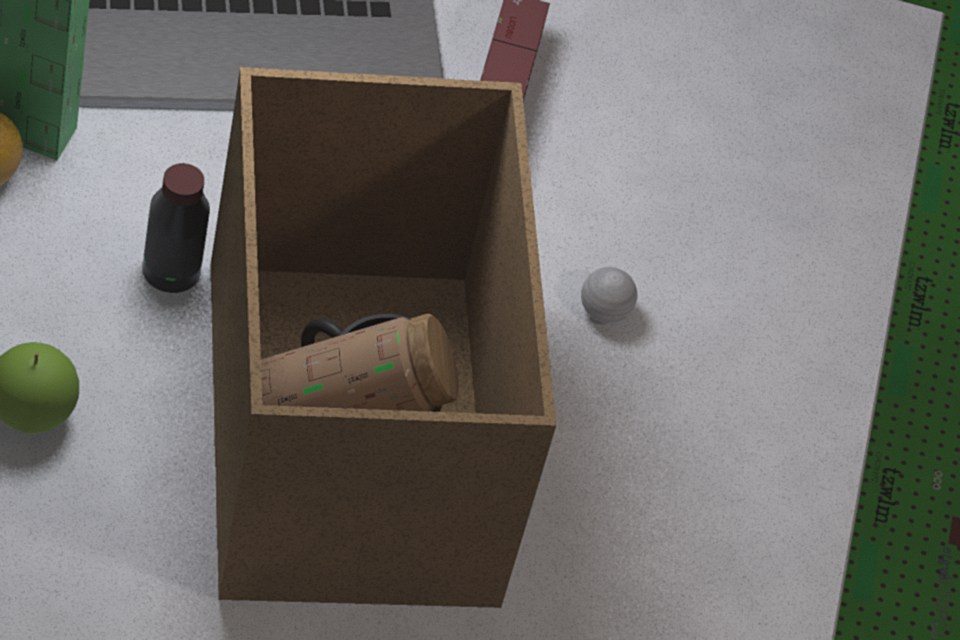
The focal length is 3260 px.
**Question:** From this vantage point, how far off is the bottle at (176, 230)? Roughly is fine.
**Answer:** 2.4 metres.

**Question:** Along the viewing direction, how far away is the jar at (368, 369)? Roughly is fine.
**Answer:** 2.2 metres.

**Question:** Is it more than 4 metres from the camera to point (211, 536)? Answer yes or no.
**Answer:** No.

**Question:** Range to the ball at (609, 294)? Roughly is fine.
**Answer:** 2.4 metres.

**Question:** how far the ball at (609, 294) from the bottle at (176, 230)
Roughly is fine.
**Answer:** 0.3 metres.

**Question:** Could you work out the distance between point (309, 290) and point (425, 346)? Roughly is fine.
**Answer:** 0.3 metres.

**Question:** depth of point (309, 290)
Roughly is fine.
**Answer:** 2.4 metres.

